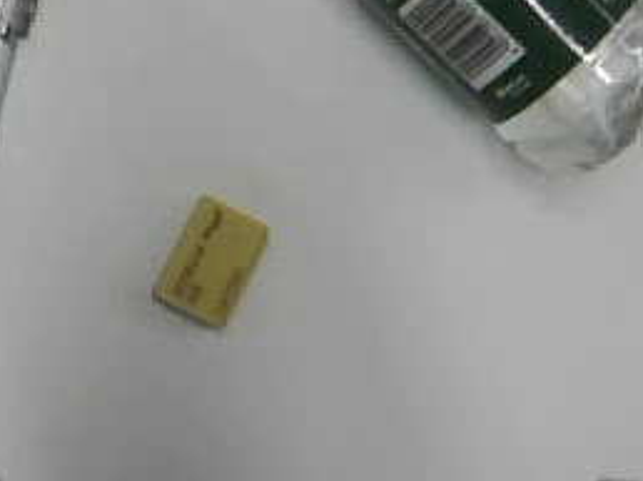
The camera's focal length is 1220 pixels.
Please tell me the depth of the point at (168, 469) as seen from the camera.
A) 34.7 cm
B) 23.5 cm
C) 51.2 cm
A
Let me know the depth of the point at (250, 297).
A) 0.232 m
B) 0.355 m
B
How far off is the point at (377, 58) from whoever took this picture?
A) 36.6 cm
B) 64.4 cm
A
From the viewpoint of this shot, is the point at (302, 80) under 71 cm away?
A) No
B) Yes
B
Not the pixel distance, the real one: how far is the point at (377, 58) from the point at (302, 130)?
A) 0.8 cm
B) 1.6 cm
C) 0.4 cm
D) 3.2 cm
D
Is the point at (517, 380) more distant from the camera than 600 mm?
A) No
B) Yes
A
